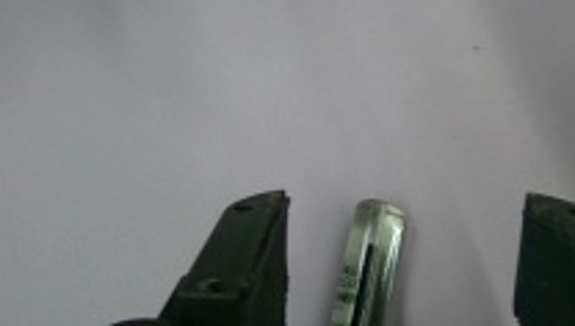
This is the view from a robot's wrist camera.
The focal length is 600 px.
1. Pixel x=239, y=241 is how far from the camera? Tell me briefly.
About 8.5 cm.
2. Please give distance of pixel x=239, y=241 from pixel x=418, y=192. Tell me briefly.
Somewhere around 5.8 cm.
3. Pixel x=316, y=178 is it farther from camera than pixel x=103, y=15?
No
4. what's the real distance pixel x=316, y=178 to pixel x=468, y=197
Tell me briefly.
About 3.4 cm, straight-line.
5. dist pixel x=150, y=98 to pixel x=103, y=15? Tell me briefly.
Approximately 2.9 cm.
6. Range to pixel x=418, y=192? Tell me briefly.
13.0 cm, roughly.
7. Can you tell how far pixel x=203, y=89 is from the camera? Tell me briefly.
Close to 14.7 cm.
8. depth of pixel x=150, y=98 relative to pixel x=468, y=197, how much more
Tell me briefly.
Estimated 2.1 cm.
